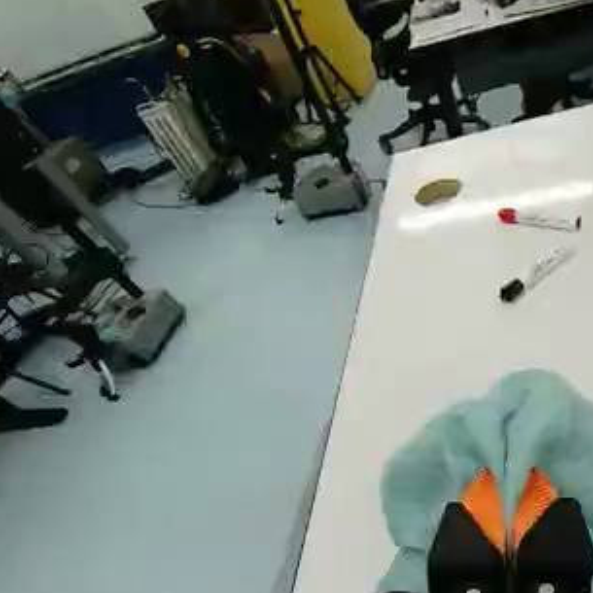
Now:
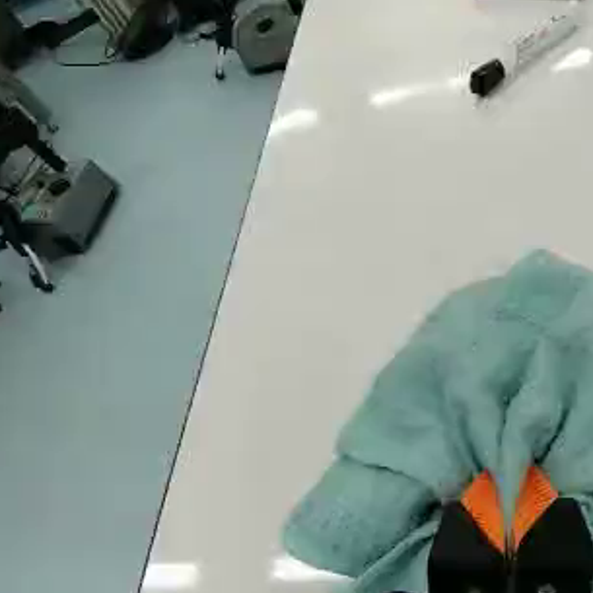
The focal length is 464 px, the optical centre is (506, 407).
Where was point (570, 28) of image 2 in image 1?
[567, 255]
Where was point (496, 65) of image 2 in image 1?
[518, 282]
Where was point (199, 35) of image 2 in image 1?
[264, 189]
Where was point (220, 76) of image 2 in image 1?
[280, 221]
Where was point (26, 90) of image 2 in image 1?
[109, 227]
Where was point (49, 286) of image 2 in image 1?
[115, 396]
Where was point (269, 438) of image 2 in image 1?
[370, 552]
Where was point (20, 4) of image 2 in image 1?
[106, 153]
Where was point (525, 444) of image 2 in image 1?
moved
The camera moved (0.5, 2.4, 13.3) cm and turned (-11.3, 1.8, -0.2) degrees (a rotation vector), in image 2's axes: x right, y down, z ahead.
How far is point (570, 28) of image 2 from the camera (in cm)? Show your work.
In image 1: (567, 255)
Lens distortion: small
Corrected for the turn = (567, 255) rotated by (11.3, -1.8, 0.2) degrees = (558, 146)
Shift in y = 146 - 28 = 118 px
Pixels from centre = 146 - 407 = -261 px
Depth = (focal length * move down - pixels from centre * move ahead) / shift = (464 * 2.4 - (-261) * 13.3) / 118 = (1113.6 - (-3471.3)) / 118 = 4584.9 / 118 = 38.9 cm
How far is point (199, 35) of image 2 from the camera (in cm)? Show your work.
In image 1: (264, 189)
Lens distortion: too large to triangulate
Estimated depth ≈ 245.6 cm
